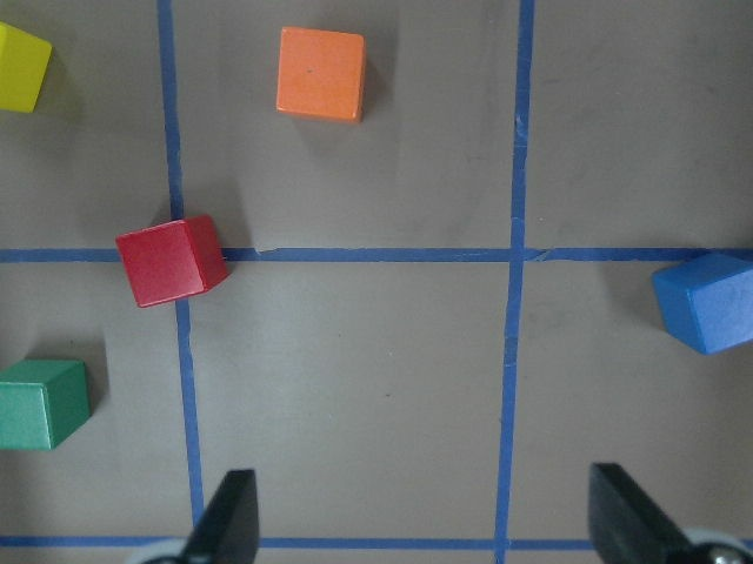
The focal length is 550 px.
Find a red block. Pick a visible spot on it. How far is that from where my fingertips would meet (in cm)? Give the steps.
Where the fingertips would meet: at (419, 478), depth: about 16.0 cm
Red block: at (173, 261), depth: about 35.0 cm
Forward = object depth - fingertip depth = 35.0 - 16.0 = 19.0 cm
Right of the fingertips: about -14.3 cm
Down from the fingertips: about -7.1 cm
Distance = sqrt(forward^2 + right^2 + down^2) = sqrt(19.0^2 + (-14.3)^2 + (-7.1)^2) = 24.8 cm
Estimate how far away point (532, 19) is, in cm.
36.4
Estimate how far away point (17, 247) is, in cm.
40.0
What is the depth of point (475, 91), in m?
0.37
